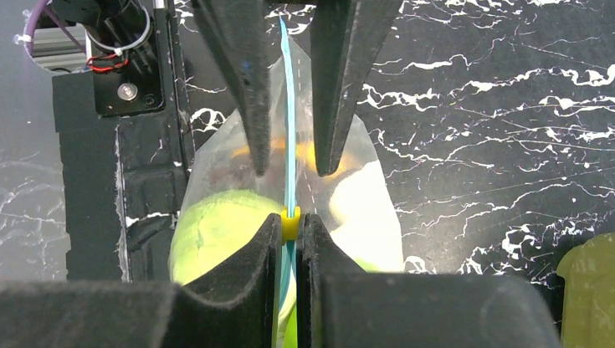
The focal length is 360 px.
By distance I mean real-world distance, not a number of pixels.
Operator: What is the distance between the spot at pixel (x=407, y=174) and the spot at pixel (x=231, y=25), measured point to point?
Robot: 321 millimeters
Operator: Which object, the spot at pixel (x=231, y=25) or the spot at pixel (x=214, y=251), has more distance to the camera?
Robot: the spot at pixel (x=214, y=251)
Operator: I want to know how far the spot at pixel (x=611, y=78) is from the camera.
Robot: 456 millimeters
